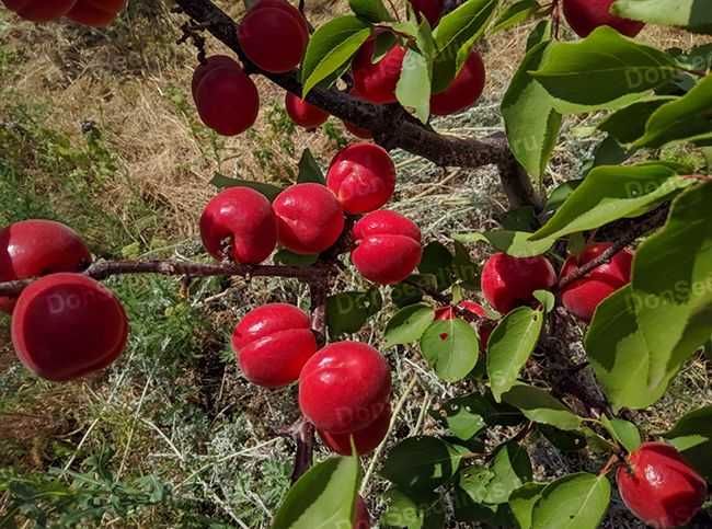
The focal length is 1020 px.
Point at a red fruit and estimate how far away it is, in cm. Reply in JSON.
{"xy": [68, 326], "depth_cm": 37.6}
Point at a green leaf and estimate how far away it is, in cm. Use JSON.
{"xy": [612, 197], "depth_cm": 33.0}
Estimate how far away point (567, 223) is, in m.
0.333
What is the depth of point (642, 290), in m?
0.290
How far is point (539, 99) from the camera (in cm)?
39.5
